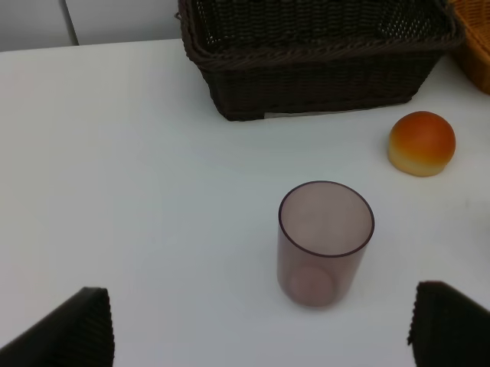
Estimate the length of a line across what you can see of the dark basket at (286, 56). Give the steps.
Real size ~ 25.1 cm
Edges: (191, 60), (437, 60)
Apparent size = 437 - 191 = 246 px
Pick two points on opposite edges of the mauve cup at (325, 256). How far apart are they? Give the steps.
Real size ~ 10.2 cm
Edges: (324, 306), (327, 181)
Apparent size = sqrt((327 - 324)**2 + (306 - 181)**2) = 125 px
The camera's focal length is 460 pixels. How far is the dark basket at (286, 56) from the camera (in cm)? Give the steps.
Distance from the camera = focal length * real size / apparent size = 460 * 25.1 / 246 = 46.9 cm
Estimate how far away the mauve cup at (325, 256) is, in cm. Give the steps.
Distance from the camera = focal length * real size / apparent size = 460 * 10.2 / 125 = 37.5 cm
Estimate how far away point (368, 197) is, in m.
0.466
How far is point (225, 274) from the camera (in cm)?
41.1
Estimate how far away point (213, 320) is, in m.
0.384
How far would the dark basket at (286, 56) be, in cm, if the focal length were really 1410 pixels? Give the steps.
Distance from the camera = focal length * real size / apparent size = 1410 * 25.1 / 246 = 143.9 cm
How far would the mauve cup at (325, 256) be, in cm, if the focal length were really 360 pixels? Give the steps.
Distance from the camera = focal length * real size / apparent size = 360 * 10.2 / 125 = 29.4 cm
